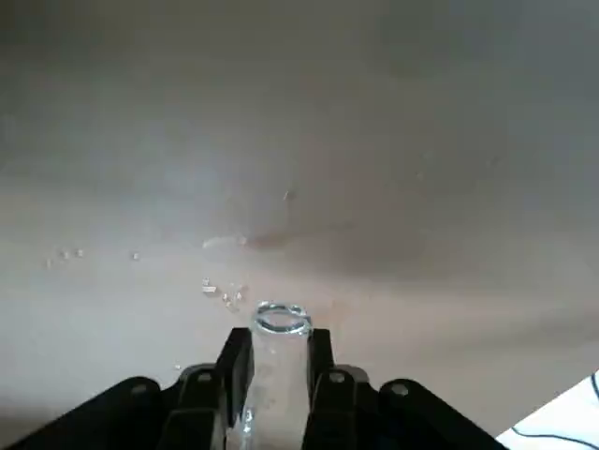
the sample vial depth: 19 cm
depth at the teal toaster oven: not in this picture
